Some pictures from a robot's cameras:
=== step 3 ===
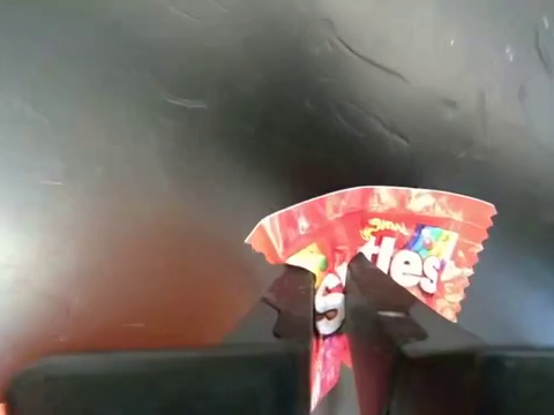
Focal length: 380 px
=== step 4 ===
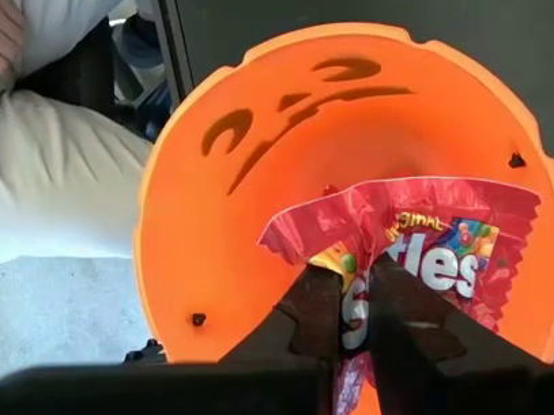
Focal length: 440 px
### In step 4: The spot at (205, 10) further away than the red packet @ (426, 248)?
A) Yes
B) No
A

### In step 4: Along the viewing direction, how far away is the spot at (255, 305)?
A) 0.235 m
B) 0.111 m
A

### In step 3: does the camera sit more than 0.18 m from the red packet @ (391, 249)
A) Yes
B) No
B

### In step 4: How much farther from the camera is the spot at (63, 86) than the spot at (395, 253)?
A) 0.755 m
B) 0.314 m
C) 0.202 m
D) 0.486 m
D

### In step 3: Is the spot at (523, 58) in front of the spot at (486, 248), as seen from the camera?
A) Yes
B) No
A

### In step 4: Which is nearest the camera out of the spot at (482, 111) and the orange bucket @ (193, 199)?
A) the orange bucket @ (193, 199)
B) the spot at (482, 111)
B

